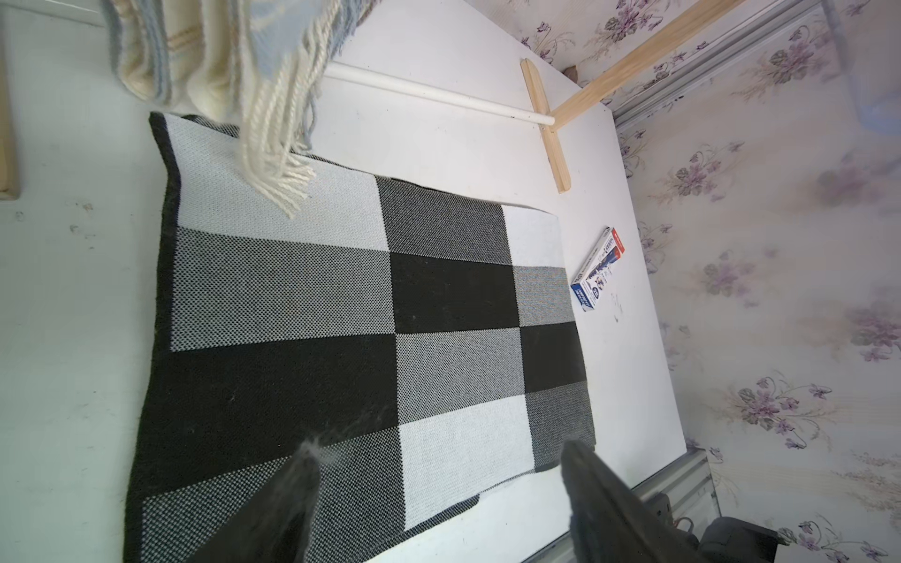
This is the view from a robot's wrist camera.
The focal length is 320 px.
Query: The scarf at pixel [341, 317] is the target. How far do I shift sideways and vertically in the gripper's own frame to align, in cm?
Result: left by 8.5; down by 5.7
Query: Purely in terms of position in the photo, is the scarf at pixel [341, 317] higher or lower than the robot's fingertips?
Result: higher
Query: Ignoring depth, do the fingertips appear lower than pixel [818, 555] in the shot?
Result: no
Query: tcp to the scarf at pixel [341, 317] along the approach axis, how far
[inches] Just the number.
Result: 6.2
